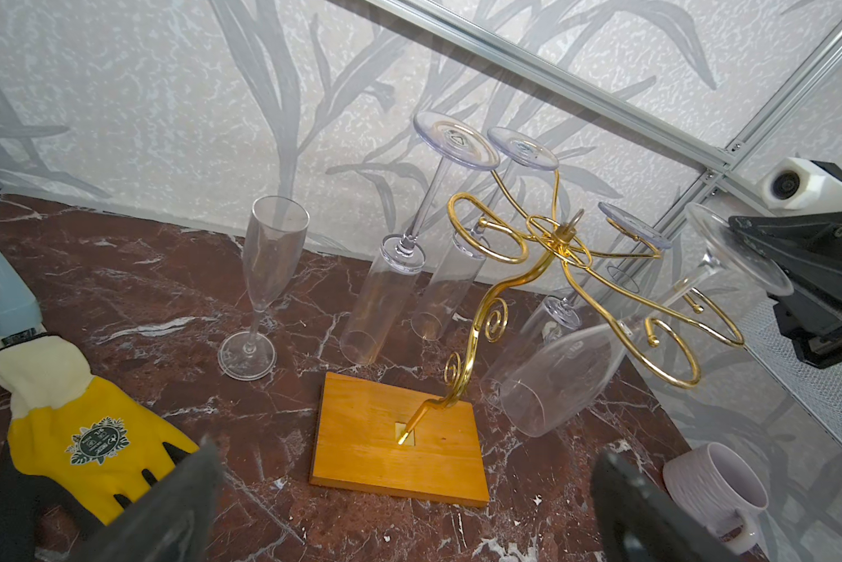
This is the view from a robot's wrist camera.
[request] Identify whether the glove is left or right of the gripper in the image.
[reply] Left.
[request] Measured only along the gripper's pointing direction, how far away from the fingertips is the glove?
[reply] 15.6 centimetres.
